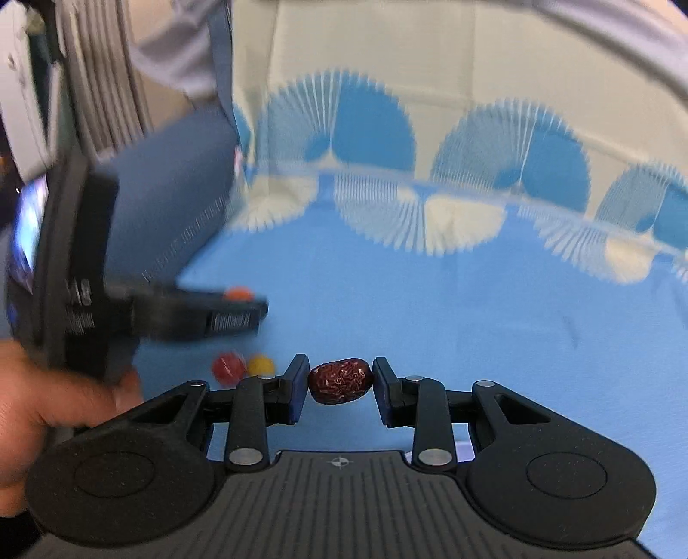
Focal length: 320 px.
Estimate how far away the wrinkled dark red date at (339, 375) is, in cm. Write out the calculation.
Actual size ≈ 1.8 cm
Endpoints: (336, 361), (345, 402)
Apparent size = √((345 - 336)² + (402 - 361)²) = 42 px
Depth = focal length · actual size / apparent size = 320 · 1.8 / 42 = 13.7 cm
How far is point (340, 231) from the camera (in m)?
0.442
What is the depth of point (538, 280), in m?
0.344
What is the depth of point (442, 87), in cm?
39.1
